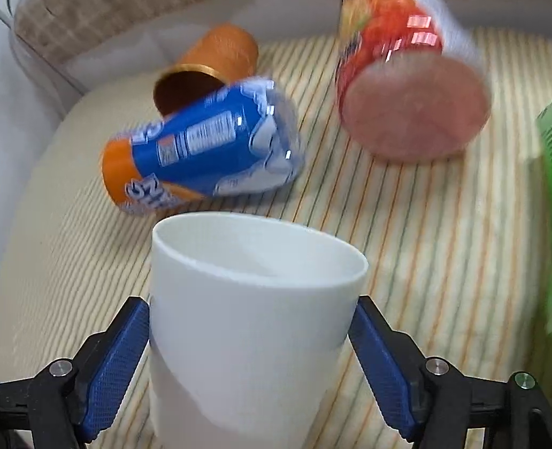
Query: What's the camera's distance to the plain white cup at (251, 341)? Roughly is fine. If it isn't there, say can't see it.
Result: 8cm.
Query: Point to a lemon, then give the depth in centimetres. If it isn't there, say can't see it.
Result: can't see it
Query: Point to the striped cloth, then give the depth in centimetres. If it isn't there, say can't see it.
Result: (443, 287), 15cm
